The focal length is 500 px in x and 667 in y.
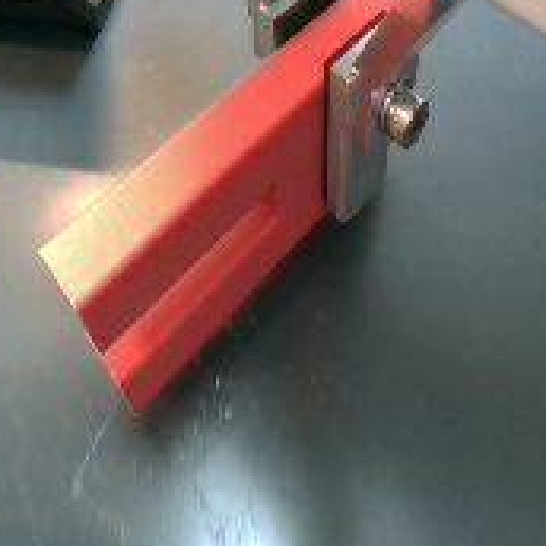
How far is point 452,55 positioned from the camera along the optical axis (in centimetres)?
18.7

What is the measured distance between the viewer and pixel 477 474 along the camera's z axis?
125mm

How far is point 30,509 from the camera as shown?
12.9 cm

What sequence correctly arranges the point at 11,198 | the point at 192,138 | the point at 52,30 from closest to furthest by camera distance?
the point at 192,138, the point at 11,198, the point at 52,30

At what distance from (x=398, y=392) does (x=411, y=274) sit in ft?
0.10

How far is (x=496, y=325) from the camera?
0.14 meters

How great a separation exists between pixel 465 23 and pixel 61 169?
159 millimetres

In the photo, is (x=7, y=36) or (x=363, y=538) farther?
(x=7, y=36)

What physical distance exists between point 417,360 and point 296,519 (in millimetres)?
47

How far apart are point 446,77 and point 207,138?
0.11 meters

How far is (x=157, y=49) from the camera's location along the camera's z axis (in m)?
0.20

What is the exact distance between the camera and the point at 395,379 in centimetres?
13.7

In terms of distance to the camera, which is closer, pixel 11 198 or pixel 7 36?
pixel 11 198

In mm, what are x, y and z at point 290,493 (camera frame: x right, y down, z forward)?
(5, 42, 127)

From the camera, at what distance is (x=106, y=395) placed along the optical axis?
140mm

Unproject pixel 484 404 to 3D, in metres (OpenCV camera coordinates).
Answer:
(0.058, 0.027, 0.132)

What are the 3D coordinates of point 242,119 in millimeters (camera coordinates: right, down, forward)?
(-7, -28, 121)

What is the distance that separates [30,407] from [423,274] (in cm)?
11.6

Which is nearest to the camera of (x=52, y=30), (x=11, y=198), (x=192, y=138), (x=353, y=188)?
(x=192, y=138)

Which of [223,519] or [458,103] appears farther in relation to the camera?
[458,103]

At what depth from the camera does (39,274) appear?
157mm

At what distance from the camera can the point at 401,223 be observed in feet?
0.52

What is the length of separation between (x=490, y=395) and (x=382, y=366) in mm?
30
